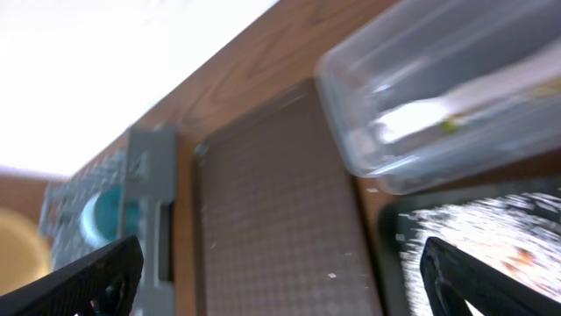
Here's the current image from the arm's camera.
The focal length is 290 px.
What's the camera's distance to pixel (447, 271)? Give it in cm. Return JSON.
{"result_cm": 7.8}

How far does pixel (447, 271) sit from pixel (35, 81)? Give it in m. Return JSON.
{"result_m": 0.766}

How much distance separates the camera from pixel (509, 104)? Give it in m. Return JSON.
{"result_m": 0.233}

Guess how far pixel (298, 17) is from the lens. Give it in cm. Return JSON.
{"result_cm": 45.6}

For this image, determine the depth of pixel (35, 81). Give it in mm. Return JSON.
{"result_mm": 581}

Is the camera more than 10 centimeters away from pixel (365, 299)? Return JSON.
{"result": true}

